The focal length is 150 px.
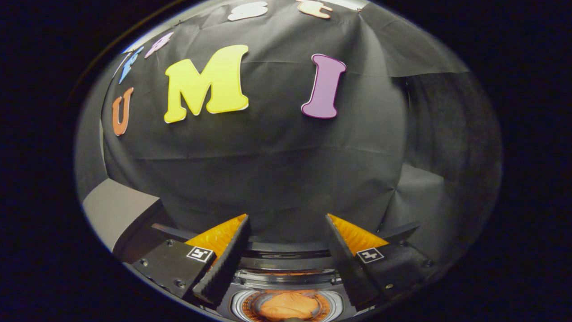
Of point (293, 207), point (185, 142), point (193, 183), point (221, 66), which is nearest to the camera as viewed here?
point (221, 66)

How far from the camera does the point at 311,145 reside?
0.55 meters

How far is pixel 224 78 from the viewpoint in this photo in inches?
15.09

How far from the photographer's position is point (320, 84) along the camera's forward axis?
0.44 metres

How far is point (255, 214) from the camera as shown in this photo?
26.22 inches

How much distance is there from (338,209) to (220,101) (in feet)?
2.41

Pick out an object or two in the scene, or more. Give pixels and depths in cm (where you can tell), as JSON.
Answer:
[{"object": "washing machine", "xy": [286, 268]}, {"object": "black cloth wall", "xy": [277, 165], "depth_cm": 57.0}]

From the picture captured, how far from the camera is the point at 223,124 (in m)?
0.47

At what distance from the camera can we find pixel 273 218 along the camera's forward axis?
2.264ft

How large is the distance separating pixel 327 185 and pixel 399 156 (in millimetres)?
354

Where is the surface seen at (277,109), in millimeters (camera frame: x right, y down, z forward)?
(-30, -201, 470)

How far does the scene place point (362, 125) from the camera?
481 millimetres

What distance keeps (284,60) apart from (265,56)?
67mm

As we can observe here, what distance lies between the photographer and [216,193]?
1.941 feet

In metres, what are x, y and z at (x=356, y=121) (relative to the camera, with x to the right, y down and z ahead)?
(0.268, -0.173, 0.486)

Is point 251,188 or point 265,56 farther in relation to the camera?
point 251,188

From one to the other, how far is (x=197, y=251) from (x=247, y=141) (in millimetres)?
478
